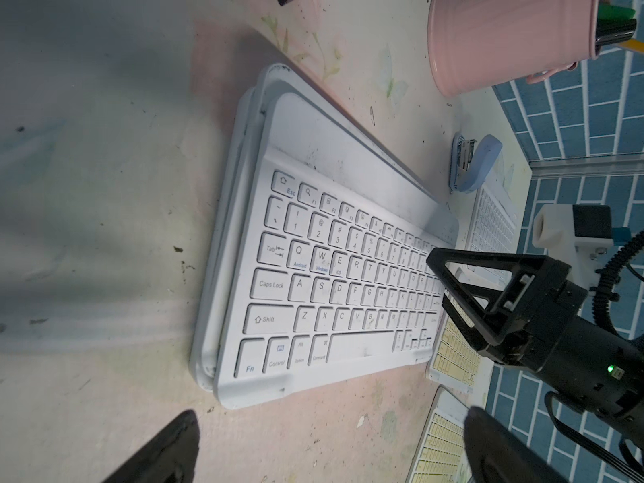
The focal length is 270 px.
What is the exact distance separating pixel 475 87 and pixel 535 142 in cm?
41.9

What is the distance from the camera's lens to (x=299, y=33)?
16.0 cm

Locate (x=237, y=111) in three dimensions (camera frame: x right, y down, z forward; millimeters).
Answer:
(-42, -61, 142)

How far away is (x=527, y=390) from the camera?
0.608 meters

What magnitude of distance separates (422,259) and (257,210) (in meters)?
0.170

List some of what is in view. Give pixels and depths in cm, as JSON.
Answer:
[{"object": "small blue stapler", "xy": [472, 163], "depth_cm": 29.6}]

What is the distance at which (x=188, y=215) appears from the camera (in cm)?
13.3

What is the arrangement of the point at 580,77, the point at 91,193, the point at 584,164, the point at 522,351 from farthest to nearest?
the point at 584,164 → the point at 580,77 → the point at 522,351 → the point at 91,193

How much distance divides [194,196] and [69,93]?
0.052 meters

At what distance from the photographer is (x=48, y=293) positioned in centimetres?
10.4

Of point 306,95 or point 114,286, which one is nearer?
point 114,286

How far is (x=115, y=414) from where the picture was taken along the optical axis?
0.396 ft

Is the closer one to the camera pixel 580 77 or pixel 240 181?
pixel 240 181

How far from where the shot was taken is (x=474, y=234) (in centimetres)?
38.7

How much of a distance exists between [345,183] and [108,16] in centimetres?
11.8

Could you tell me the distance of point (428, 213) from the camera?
24.1cm

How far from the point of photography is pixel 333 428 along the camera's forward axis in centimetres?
22.6

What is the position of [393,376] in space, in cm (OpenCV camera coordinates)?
(7.9, 14.0, 28.6)
